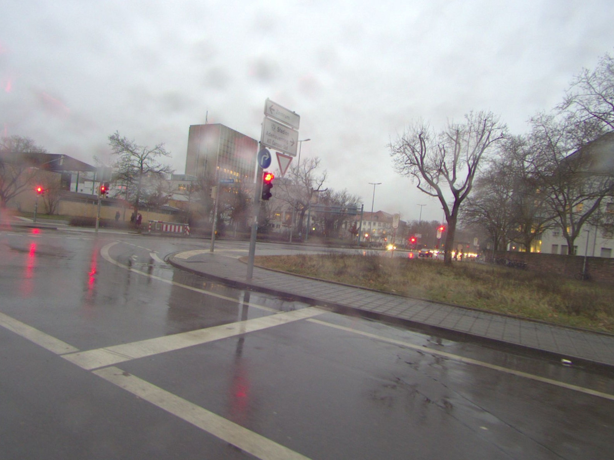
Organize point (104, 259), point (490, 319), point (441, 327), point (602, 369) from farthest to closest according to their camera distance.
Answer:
point (104, 259)
point (490, 319)
point (441, 327)
point (602, 369)

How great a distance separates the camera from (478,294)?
38.9ft

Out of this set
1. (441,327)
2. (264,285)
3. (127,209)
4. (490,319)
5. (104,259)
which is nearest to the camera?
(441,327)

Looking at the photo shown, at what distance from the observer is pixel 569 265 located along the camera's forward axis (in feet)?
131

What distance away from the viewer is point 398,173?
88.3ft

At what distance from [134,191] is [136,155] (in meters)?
8.75

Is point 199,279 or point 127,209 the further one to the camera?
point 127,209

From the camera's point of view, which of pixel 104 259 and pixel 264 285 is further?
pixel 104 259

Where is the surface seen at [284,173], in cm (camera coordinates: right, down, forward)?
(-73, -173, 1201)

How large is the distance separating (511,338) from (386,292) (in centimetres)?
411

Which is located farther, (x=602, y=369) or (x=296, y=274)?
(x=296, y=274)

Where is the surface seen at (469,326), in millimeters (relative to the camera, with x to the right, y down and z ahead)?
(3477, 2009, 8289)

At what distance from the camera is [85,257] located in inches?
476

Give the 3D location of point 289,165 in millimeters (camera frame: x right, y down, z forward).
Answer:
(-572, -1990, 12203)

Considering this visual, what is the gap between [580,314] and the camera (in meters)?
10.6

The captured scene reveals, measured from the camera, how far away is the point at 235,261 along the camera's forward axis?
1538 centimetres

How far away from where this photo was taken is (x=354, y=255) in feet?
71.6

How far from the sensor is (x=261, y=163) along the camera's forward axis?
1140cm

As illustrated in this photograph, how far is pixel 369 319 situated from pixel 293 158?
235 inches

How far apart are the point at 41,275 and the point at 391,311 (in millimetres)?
7990

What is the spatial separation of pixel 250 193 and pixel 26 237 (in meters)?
10.3

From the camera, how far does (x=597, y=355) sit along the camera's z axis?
23.2 ft

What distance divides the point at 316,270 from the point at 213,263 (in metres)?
3.89
